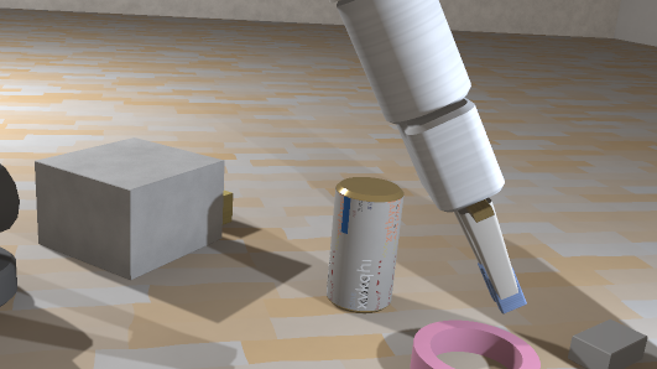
distance from the box @ (129, 204) to the surface at (11, 280) = 13 cm
the box @ (129, 204) distance from viewpoint = 69 cm
proximity winner the surface at (444, 342) vs the surface at (203, 235) = The surface at (444, 342)
the surface at (11, 280)-to-surface at (249, 211) depth gap = 29 cm
more remote of the surface at (103, 151) and the surface at (381, 259) = The surface at (103, 151)
